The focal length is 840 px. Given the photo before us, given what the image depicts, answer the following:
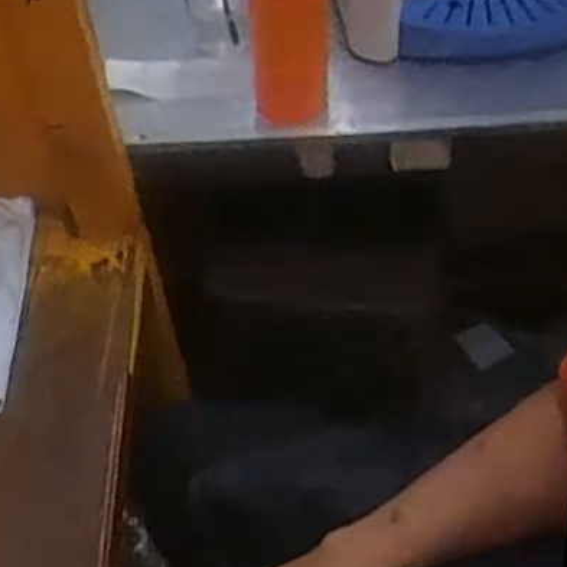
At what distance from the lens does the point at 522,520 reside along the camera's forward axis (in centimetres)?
57.8

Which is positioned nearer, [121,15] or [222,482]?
[222,482]

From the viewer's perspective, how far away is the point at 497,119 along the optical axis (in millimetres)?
817

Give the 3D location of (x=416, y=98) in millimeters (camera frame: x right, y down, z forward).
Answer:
(129, -180, 823)

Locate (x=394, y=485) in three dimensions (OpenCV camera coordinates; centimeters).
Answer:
(8.7, 16.0, 67.8)

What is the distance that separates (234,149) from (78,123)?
8.22 inches

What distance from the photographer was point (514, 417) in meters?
0.589

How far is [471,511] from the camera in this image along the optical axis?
0.580 m

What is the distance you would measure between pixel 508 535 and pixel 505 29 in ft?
1.651

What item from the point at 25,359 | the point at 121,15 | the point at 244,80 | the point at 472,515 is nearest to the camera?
the point at 472,515

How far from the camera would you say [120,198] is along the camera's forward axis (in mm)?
692

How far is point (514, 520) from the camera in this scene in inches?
22.79

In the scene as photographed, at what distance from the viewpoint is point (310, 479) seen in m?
0.675

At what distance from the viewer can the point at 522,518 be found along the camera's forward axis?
57.9 cm

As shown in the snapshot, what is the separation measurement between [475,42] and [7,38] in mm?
473

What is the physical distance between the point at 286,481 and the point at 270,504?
0.077 feet

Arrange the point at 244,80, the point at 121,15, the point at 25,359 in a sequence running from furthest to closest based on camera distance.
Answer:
the point at 121,15, the point at 244,80, the point at 25,359

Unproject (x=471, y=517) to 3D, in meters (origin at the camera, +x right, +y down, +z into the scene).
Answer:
(0.126, 0.157, 0.580)

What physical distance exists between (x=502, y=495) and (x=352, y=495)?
0.138m

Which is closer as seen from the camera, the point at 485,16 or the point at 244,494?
the point at 244,494

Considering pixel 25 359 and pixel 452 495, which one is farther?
pixel 25 359

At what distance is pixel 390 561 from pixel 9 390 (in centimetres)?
30.2

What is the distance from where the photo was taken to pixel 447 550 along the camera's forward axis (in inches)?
22.87
